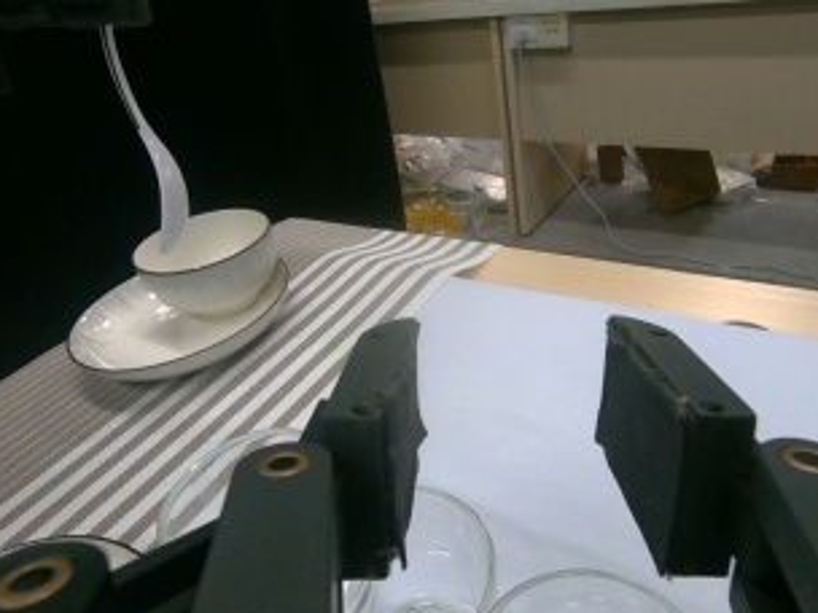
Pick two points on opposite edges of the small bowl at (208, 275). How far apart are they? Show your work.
Actual size ≈ 10.1 cm
Opposite edges: (151, 292), (270, 241)
Size in the image = √((270 - 151)² + (292 - 241)²) = 129 px
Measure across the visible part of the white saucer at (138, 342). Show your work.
Actual size ≈ 17.4 cm
Opposite edges: (72, 336), (278, 314)
Size in the image = √((278 - 72)² + (336 - 314)²) = 207 px
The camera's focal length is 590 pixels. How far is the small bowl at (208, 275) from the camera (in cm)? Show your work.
Distance = focal length · actual size / size in the image = 590 · 10.1 / 129 = 46.2 cm
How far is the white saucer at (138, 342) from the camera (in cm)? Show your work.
Distance = focal length · actual size / size in the image = 590 · 17.4 / 207 = 49.6 cm
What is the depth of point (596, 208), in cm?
212.1
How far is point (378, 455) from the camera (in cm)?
7.3
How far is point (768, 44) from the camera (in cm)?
135.5
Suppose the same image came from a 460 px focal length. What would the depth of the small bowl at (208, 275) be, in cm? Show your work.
Distance = focal length · actual size / size in the image = 460 · 10.1 / 129 = 36.0 cm
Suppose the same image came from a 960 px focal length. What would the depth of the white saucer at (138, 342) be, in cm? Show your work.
Distance = focal length · actual size / size in the image = 960 · 17.4 / 207 = 80.7 cm
